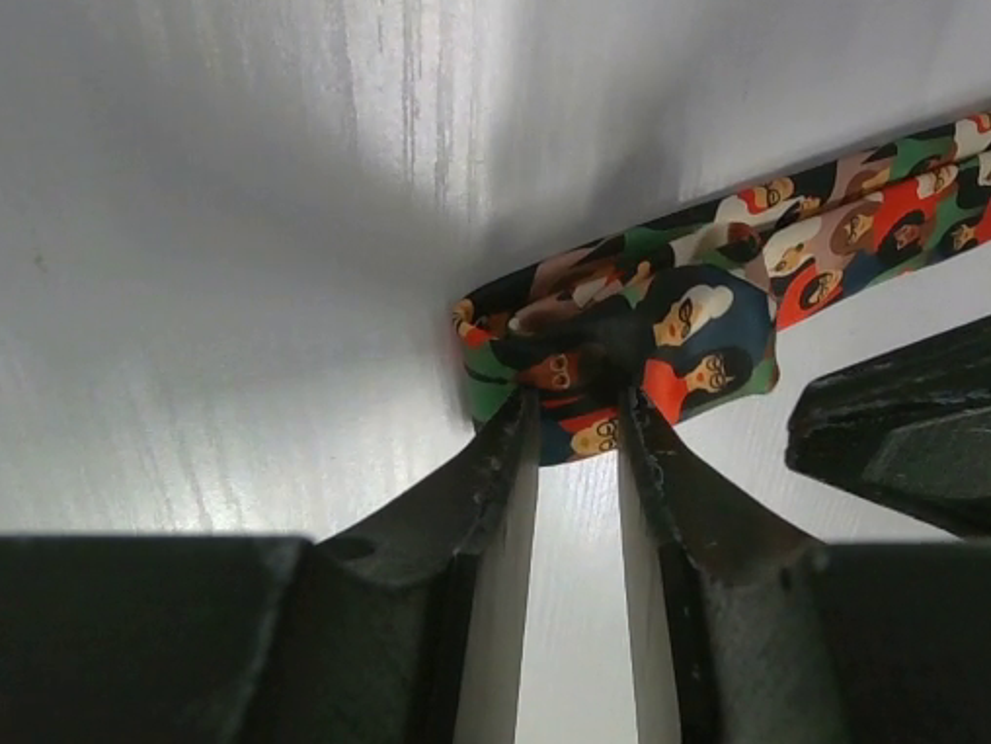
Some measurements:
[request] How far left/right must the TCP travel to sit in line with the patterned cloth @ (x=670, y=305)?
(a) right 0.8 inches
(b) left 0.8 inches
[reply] (a)
